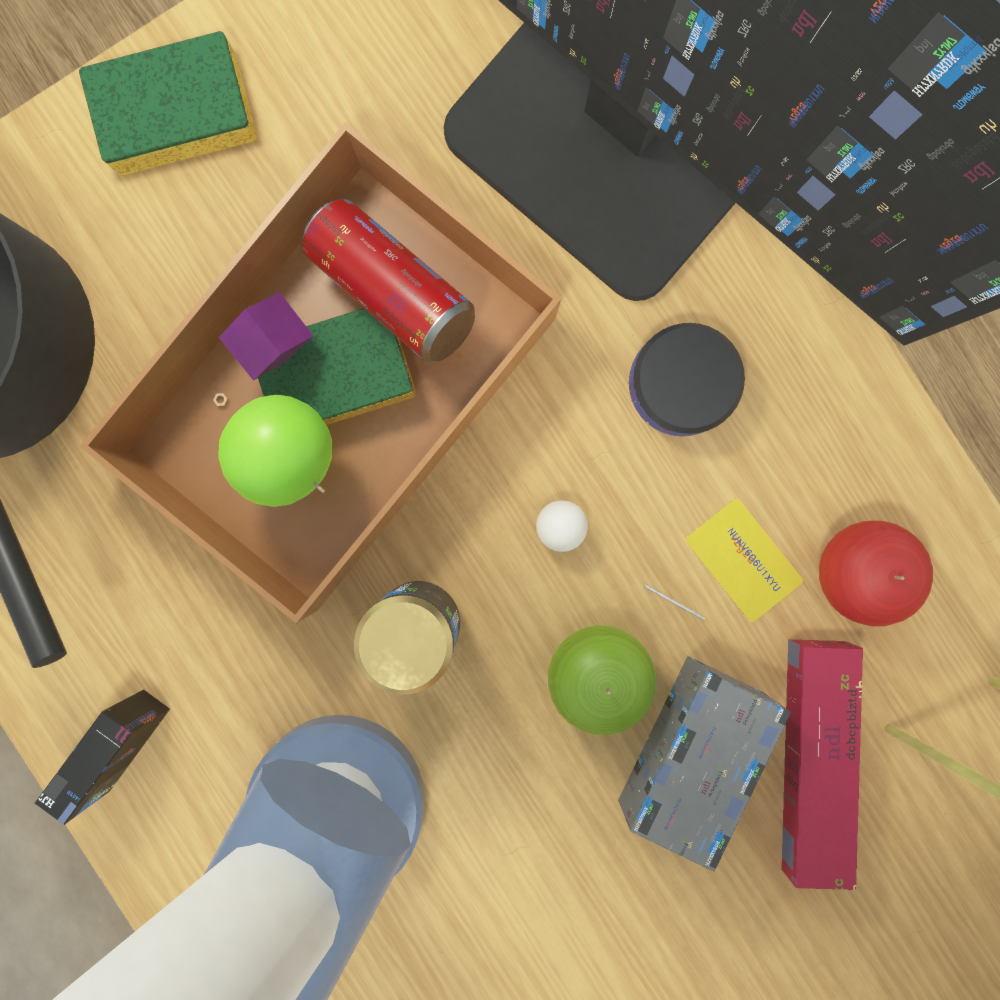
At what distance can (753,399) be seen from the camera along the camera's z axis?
2.355 feet

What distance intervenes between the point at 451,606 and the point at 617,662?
12.9 cm

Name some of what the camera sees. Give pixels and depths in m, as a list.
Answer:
- can [408, 638]: 0.595 m
- box [701, 763]: 0.647 m

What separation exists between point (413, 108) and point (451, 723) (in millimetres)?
492

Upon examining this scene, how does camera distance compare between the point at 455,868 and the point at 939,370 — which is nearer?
the point at 455,868

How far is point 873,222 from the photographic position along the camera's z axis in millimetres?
528

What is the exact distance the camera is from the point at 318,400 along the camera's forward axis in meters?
0.677

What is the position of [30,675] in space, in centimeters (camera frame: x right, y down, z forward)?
(-37.4, 14.0, 71.7)

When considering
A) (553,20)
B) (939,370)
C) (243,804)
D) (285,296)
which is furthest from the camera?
(939,370)

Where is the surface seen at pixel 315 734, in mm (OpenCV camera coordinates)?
(-140, 178, 682)

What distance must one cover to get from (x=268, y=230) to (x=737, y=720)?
1.605 feet

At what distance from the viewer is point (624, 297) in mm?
714

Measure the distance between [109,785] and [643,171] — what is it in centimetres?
63.5

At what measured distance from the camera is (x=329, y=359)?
677 millimetres

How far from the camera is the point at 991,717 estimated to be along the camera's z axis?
71.7 cm

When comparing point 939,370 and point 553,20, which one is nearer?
point 553,20

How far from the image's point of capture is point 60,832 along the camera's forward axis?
0.984m

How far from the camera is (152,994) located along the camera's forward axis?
344mm
